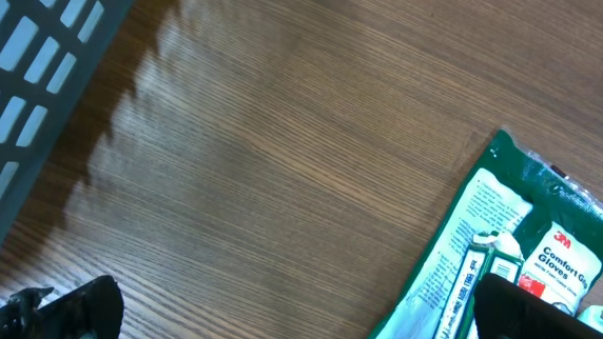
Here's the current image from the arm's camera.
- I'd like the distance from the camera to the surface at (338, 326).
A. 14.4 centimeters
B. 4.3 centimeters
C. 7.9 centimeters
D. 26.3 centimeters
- D.
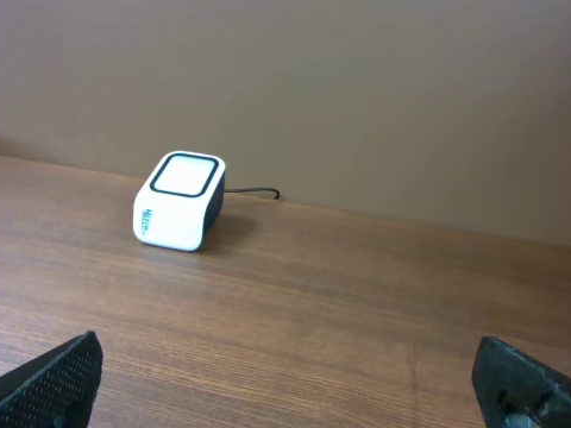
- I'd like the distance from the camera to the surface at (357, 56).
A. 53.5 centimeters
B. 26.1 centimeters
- A.
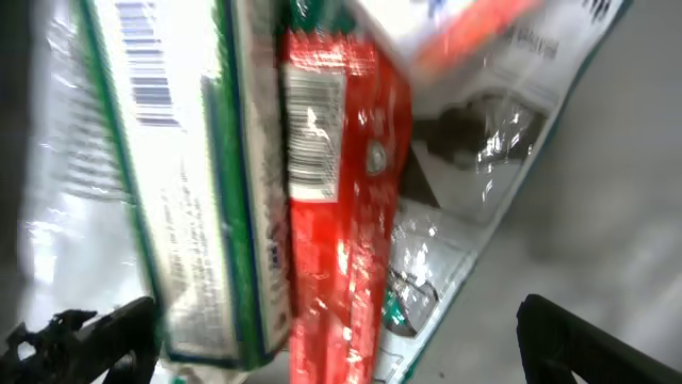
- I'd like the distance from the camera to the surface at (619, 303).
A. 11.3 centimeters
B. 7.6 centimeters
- A.
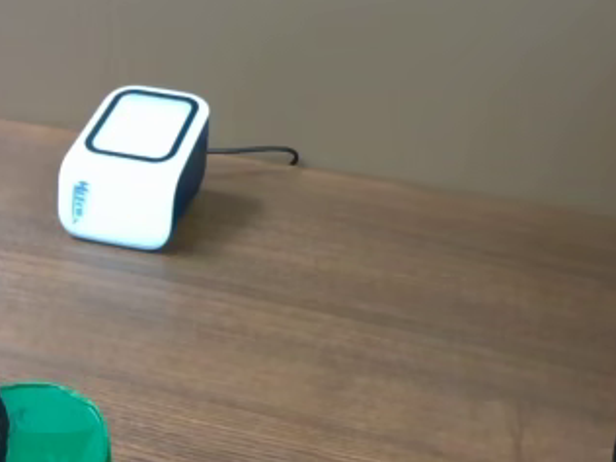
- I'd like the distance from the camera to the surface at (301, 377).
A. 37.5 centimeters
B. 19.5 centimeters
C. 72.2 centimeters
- A.
